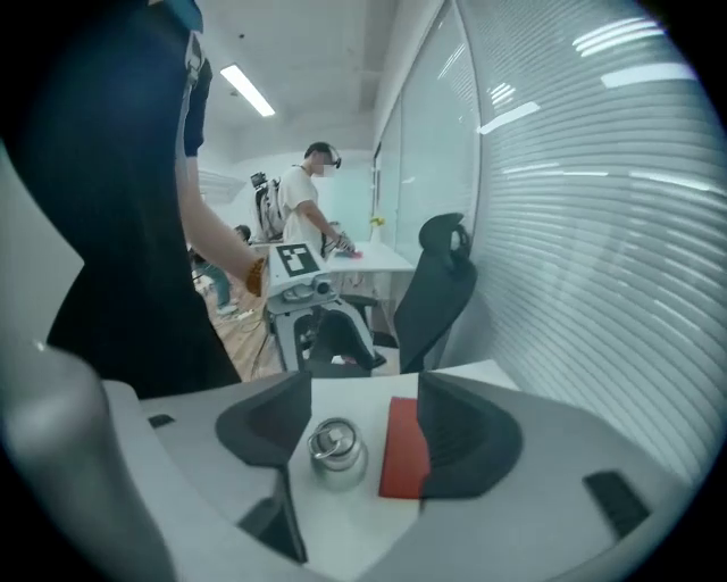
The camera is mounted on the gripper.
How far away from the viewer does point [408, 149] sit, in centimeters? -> 110.4 centimeters.
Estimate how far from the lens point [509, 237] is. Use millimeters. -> 391 millimeters.
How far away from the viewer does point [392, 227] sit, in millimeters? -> 1645 millimeters.
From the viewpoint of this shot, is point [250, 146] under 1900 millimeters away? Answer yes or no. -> No.
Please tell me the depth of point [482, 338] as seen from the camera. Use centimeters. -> 51.1 centimeters.
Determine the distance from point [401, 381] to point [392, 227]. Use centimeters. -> 153.4 centimeters.
